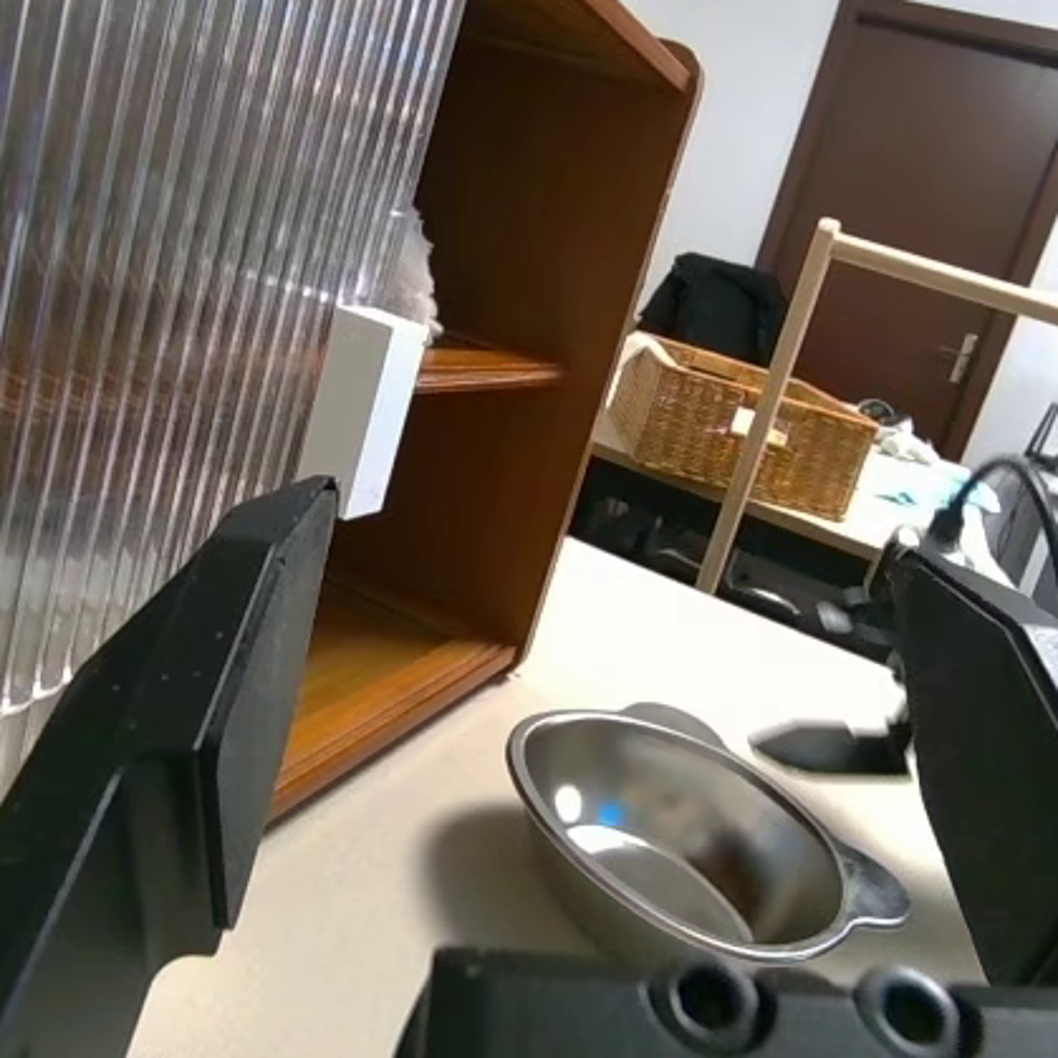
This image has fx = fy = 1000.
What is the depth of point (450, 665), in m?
0.471
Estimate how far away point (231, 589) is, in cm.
8.3
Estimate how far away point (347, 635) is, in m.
0.475
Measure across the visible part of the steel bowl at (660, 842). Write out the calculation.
Physical span ≈ 13.3 cm
Endpoints: (515, 729), (807, 958)
Apparent span = √((807 − 515)² + (958 − 729)²) = 371 px
